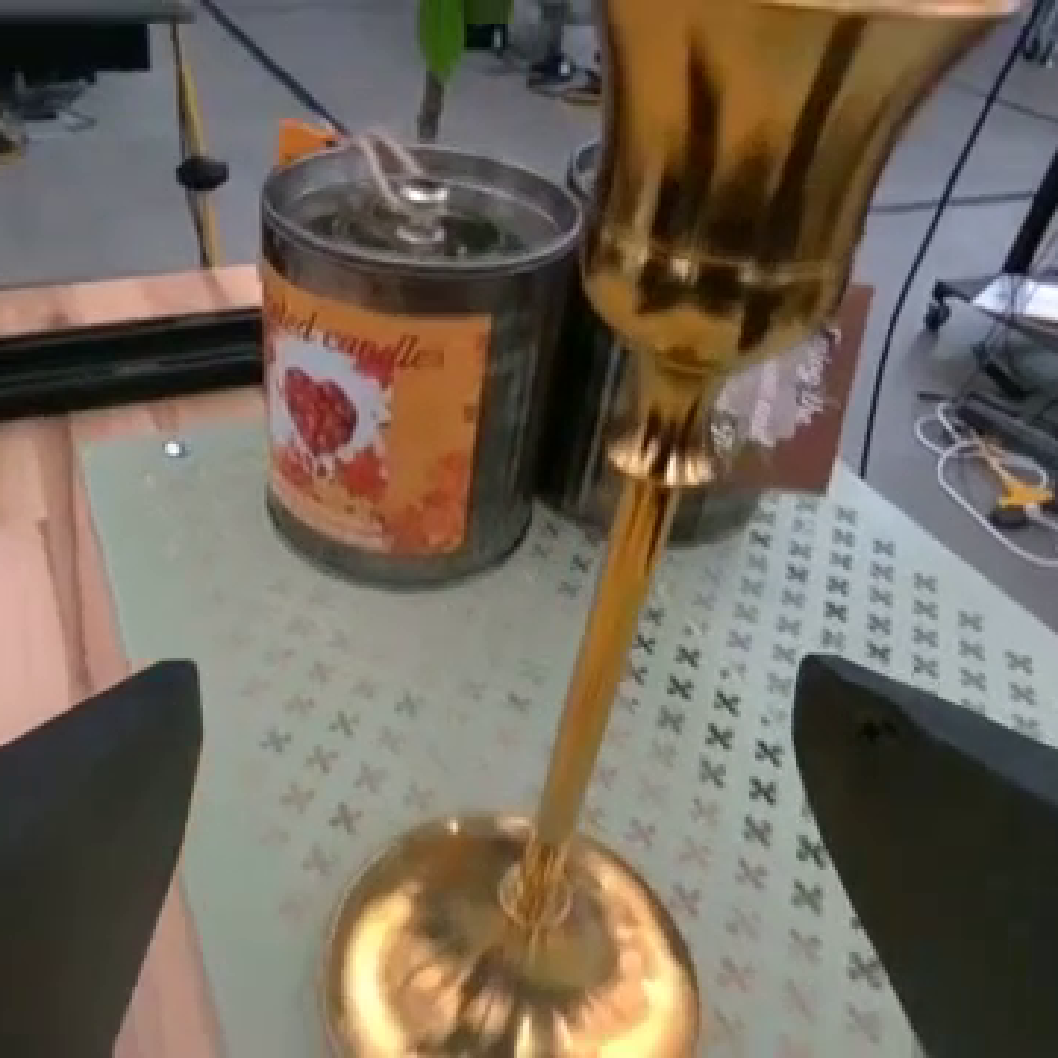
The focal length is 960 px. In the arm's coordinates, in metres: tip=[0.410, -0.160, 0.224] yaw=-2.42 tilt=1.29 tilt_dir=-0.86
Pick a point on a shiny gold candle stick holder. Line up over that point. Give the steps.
Shiny gold candle stick holder: pixel (509, 953)
Spot straight below the gripper: (505, 699)
Offset right in the image ~ 0.011 m
Offset up in the image ~ 0.011 m (measured parallel to the ground, though from here the point appears below the landing spot)
Image right, in the arm's axes = (cos(yaw), sin(yaw)) = (cos(-2.42), sin(-2.42)) = (-0.751, -0.661)
Image up, in the arm's axes = (-sin(yaw), cos(yaw)) = (0.661, -0.751)
Move = offset right * image right + offset up * image up = 0.011 * (-0.751, -0.661) + 0.011 * (0.661, -0.751) = (-0.001, -0.016) m
Goal = tip + move = (0.410, -0.160) + (-0.001, -0.016) = (0.409, -0.176) m
Distance to move = sqrt((-0.001)**2 + (-0.016)**2) = 0.016 m
Lined up to begin with (within 0.02 m)? 0.016 < 0.02, so yes
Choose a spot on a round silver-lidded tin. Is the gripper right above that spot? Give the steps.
Round silver-lidded tin: pixel (415, 280)
Spot straight below the gripper: (505, 699)
Offset right in the image ~ -0.011 m
Offset up in the image ~ 0.116 m
Image right, in the arm's axes = (cos(yaw), sin(yaw)) = (cos(-2.42), sin(-2.42)) = (-0.751, -0.661)
Image up, in the arm's axes = (-sin(yaw), cos(yaw)) = (0.661, -0.751)
Move = offset right * image right + offset up * image up = -0.011 * (-0.751, -0.661) + 0.116 * (0.661, -0.751) = (0.085, -0.080) m
Goal = tip + move = (0.410, -0.160) + (0.085, -0.080) = (0.495, -0.240) m
Distance to move = sqrt(0.085**2 + (-0.080)**2) = 0.117 m
Lined up (within 0.02 m)? 0.117 >= 0.02, so no
